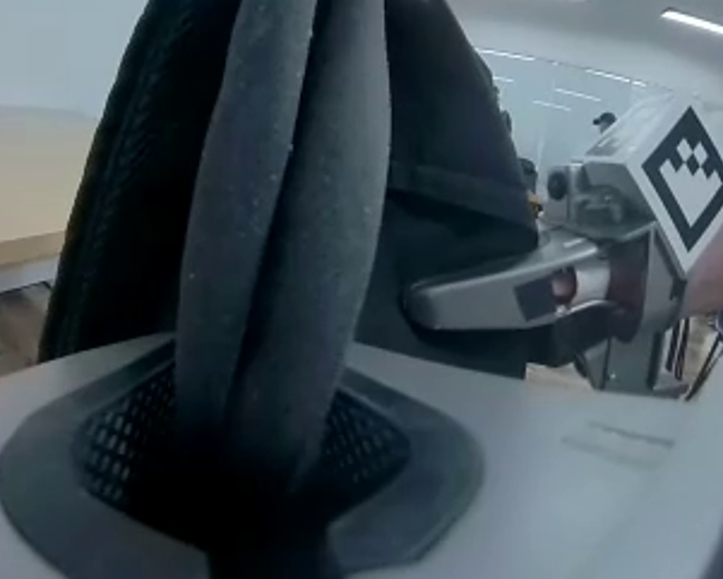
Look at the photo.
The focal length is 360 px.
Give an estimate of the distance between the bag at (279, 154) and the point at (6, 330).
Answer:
Approximately 141.8 cm.
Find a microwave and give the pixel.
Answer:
I can't answer that: there isn't a microwave in the photo.
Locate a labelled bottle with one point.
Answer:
No labelled bottle in view, so I can't say.
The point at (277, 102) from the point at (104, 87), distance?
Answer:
Close to 152.3 cm.
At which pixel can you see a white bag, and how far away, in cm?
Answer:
I can't tell, because I don't see any white bag.
